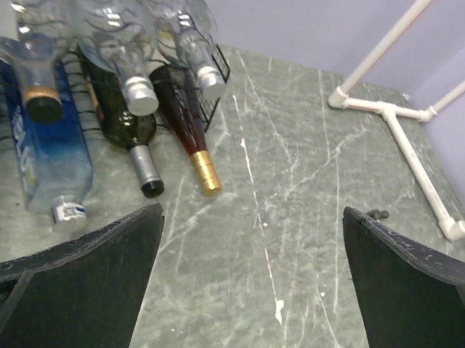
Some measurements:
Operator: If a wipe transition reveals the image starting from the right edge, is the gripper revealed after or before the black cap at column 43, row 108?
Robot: before
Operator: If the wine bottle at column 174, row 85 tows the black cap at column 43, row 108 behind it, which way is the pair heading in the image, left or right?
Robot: right
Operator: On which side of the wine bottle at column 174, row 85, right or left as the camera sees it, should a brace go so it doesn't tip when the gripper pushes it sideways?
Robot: left
